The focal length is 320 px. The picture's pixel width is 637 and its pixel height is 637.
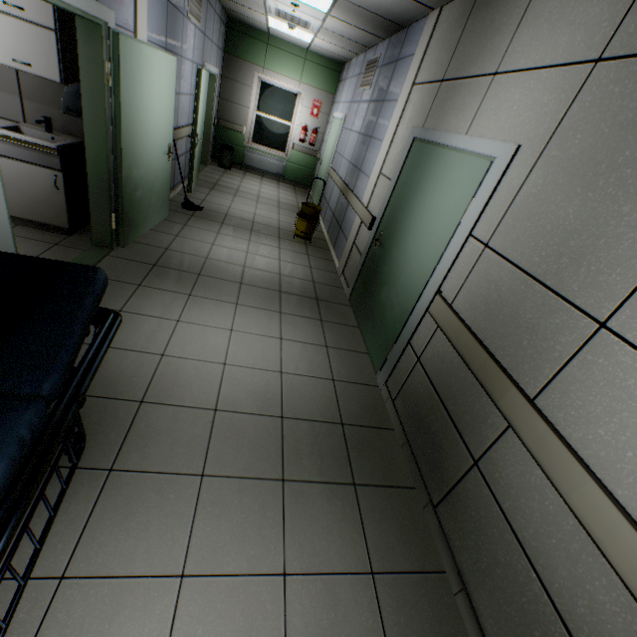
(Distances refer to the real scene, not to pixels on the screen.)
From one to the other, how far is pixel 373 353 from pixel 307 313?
3.21 ft

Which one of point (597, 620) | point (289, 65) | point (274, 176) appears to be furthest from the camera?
point (274, 176)

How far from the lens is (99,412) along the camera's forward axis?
6.79 ft

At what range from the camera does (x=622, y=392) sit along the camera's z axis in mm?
1242

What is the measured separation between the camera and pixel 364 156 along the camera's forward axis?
507cm

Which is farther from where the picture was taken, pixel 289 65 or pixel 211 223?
pixel 289 65

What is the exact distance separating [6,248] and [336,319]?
2.97 metres

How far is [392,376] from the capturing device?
2955 millimetres

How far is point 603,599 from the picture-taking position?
1180 millimetres

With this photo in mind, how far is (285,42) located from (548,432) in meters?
10.2

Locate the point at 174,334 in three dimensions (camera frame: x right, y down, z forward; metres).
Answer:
(-1.30, 0.15, 2.88)

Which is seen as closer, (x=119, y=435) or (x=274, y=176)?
(x=119, y=435)

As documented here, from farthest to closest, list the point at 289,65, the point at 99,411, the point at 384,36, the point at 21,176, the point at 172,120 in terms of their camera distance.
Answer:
the point at 289,65
the point at 384,36
the point at 172,120
the point at 21,176
the point at 99,411

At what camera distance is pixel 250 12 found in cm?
648

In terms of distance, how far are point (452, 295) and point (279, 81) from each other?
8.92 metres

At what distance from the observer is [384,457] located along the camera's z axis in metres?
2.45

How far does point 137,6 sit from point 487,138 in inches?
141

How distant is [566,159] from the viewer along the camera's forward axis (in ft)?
5.45

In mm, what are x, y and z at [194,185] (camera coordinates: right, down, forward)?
(-2574, -2761, 6617)

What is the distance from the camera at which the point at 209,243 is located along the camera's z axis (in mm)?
4688

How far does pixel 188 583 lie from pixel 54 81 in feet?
14.0

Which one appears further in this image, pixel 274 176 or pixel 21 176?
pixel 274 176

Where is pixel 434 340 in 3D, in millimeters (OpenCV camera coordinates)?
(892, 172, 2451)
